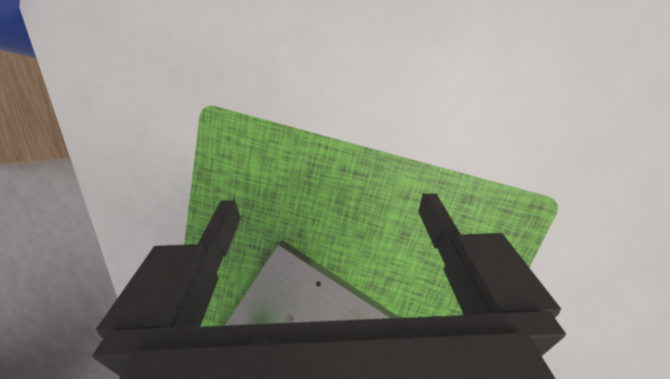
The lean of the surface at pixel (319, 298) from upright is 90 degrees.
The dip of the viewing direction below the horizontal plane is 76 degrees.
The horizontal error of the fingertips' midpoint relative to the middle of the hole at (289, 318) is 14 centimeters.
